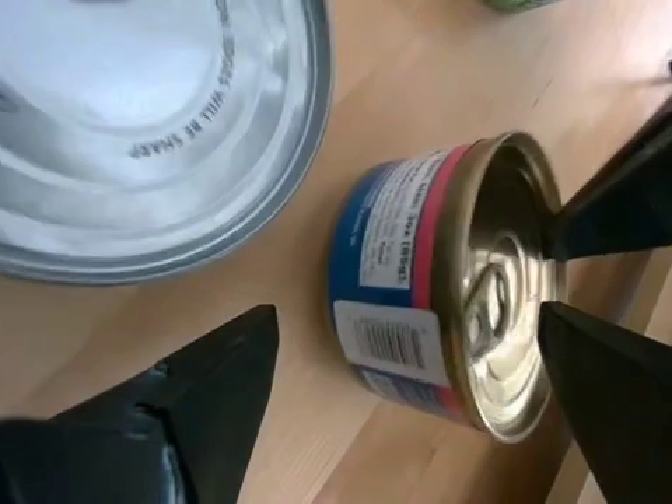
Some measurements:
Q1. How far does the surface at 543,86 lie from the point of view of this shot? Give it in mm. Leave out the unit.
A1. 216

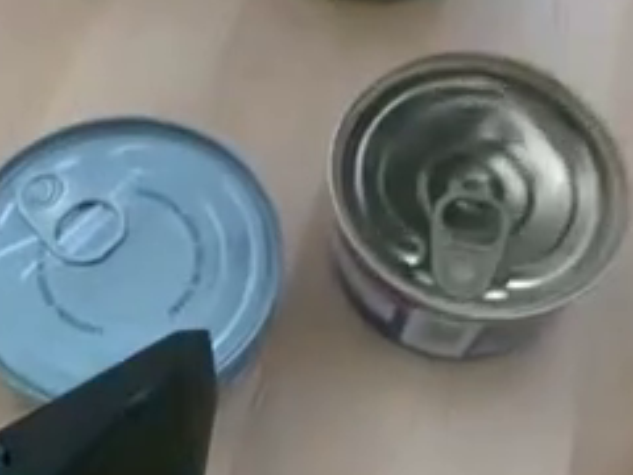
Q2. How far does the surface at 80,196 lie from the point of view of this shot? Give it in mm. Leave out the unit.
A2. 239

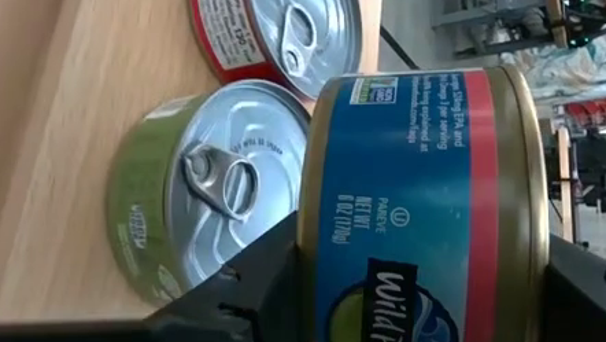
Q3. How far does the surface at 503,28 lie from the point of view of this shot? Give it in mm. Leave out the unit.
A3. 3094

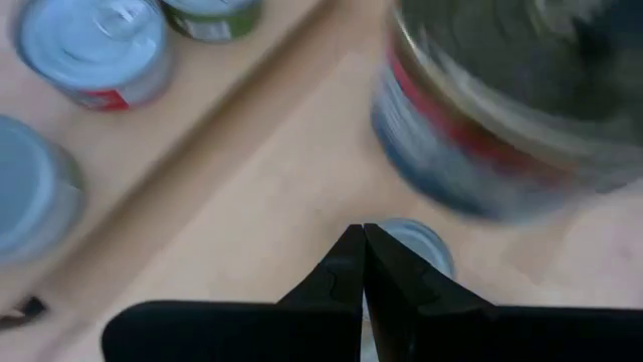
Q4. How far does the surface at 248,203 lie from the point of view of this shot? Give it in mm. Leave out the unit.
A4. 268

